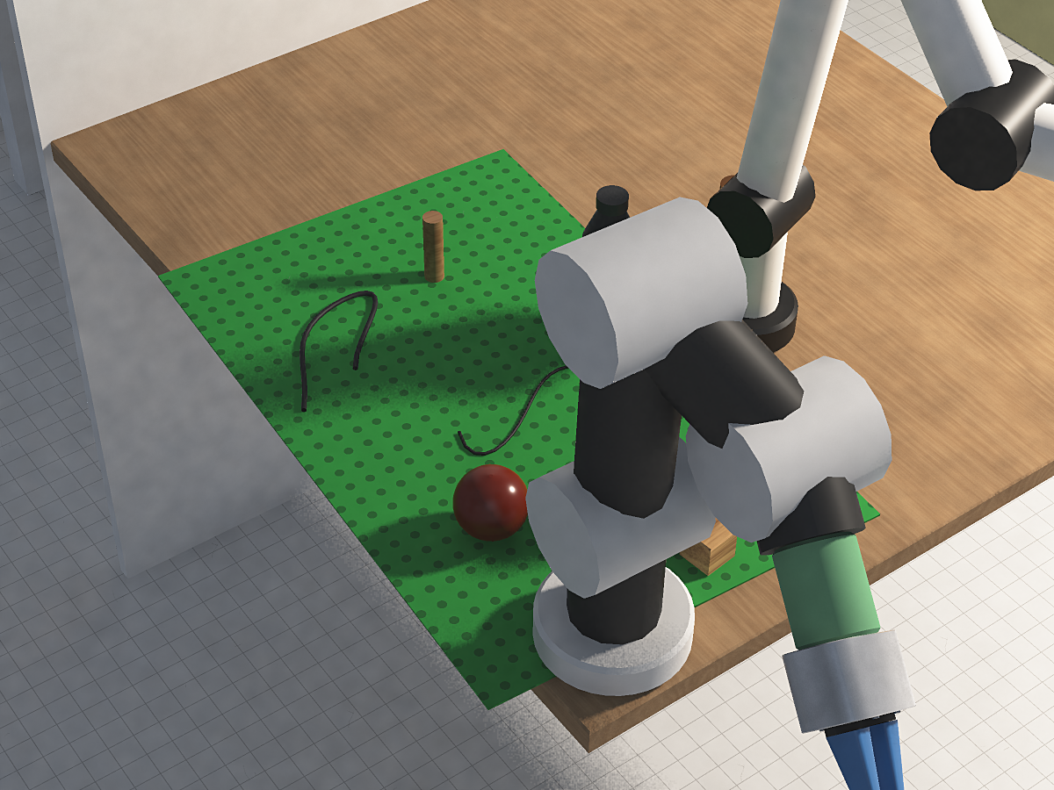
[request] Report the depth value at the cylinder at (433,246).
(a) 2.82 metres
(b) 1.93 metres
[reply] b
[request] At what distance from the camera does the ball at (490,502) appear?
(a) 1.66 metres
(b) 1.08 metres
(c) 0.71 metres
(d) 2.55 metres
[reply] a
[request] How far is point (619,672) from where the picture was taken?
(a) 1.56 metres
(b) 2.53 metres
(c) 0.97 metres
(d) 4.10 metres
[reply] a
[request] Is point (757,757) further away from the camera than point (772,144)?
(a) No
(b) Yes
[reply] b
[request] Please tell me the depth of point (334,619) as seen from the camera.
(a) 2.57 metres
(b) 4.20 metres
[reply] a
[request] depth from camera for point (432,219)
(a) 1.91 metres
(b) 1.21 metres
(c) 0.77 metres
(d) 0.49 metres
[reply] a
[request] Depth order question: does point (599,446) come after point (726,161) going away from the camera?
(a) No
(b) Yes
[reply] a
